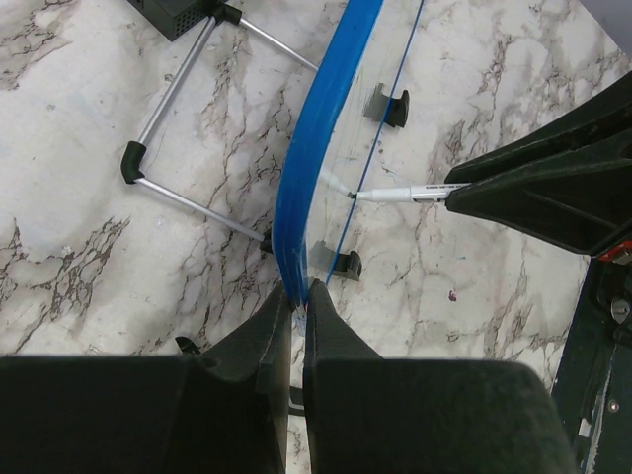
How far the fingers are from the marker @ x=429, y=193?
=> 0.098 m
